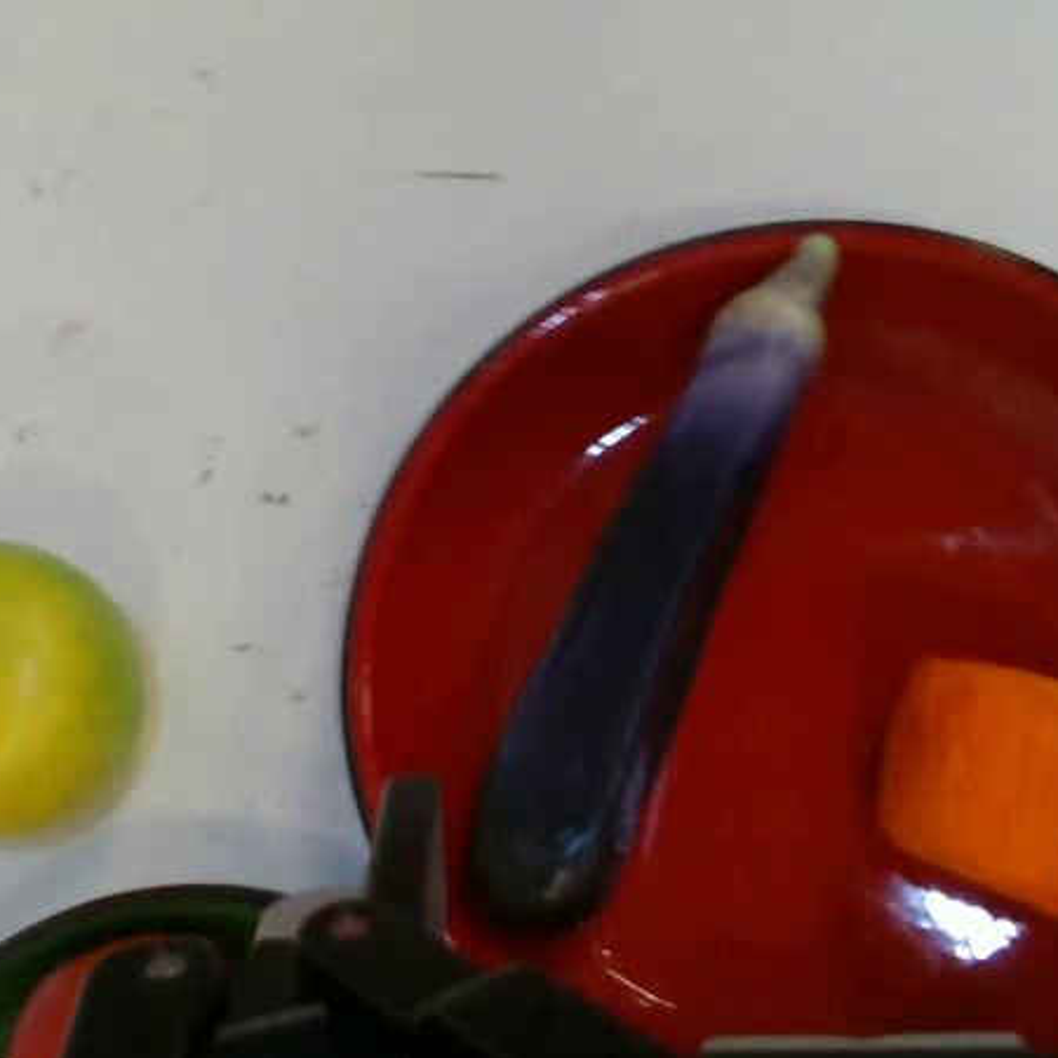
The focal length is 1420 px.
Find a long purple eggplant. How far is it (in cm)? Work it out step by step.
Pixel: (643, 621)
Edge pixels: (515, 924), (764, 279)
Apparent size = sqrt((764 - 515)^2 + (924 - 279)^2) = 691 px
Physical size ≈ 18.7 cm
Depth = focal length * physical size / apparent size = 1420 * 18.7 / 691 = 38.4 cm
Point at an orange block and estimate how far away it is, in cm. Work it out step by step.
Pixel: (1019, 779)
Edge pixels: (972, 882), (1057, 680)
Apparent size = sqrt((1057 - 972)^2 + (882 - 680)^2) = 219 px
Physical size ≈ 4.9 cm
Depth = focal length * physical size / apparent size = 1420 * 4.9 / 219 = 31.8 cm
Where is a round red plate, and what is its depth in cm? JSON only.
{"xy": [1054, 400], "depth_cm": 39.1}
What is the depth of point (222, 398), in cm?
46.4
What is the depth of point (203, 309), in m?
0.475
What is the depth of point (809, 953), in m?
0.376
